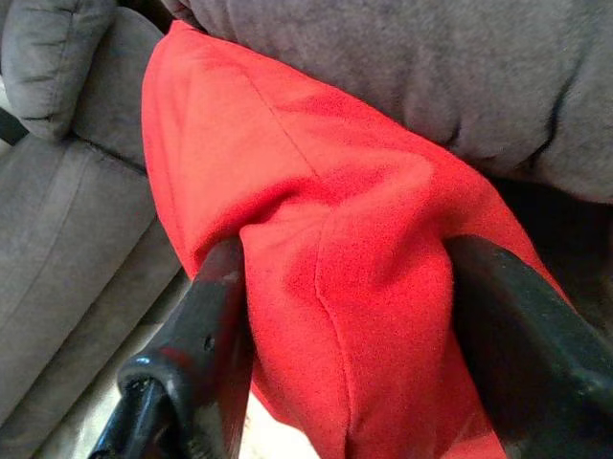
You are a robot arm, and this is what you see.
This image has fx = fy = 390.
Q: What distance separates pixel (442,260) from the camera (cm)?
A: I'd estimate 7.8cm.
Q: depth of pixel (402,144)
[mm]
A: 100mm or so.
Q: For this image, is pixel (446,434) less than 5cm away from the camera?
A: no
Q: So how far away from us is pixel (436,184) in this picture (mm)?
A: It's about 81mm away.
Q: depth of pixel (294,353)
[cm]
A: Pixel (294,353) sits about 6.4cm away.
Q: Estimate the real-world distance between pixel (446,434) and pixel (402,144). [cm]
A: I get 6.7cm.
